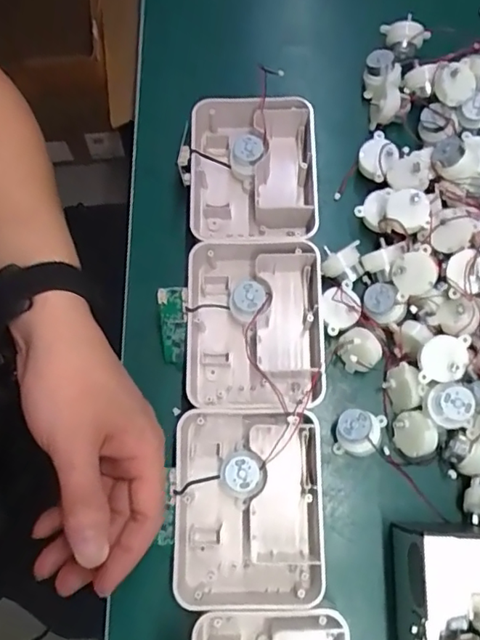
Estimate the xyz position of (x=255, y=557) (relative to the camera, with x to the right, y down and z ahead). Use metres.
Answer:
(0.011, 0.170, 0.388)

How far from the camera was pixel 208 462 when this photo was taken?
40.6 cm

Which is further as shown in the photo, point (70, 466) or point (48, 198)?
point (48, 198)

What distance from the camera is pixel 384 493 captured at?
400 mm

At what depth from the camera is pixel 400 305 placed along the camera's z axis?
0.41m

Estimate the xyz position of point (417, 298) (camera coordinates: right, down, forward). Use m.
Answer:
(0.134, -0.016, 0.406)

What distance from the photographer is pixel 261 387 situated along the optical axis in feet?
1.39

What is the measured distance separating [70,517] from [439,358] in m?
0.25

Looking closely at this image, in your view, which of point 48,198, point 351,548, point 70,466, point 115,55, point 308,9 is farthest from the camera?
point 115,55

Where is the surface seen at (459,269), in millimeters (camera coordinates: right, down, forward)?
(157, -36, 386)

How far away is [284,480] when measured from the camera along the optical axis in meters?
0.40

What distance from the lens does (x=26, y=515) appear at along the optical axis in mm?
473

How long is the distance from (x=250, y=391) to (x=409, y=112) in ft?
0.91

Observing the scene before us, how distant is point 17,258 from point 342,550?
298 millimetres

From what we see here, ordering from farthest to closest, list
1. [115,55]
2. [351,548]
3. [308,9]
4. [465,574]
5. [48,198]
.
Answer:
1. [115,55]
2. [308,9]
3. [351,548]
4. [48,198]
5. [465,574]

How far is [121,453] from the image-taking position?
29.7 cm

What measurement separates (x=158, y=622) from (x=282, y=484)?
125 millimetres

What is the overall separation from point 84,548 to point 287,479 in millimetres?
173

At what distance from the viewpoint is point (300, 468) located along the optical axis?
39.7cm

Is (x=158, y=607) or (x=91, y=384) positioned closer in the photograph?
(x=91, y=384)

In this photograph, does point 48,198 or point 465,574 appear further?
point 48,198

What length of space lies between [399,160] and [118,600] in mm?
394

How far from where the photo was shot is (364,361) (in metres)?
0.40
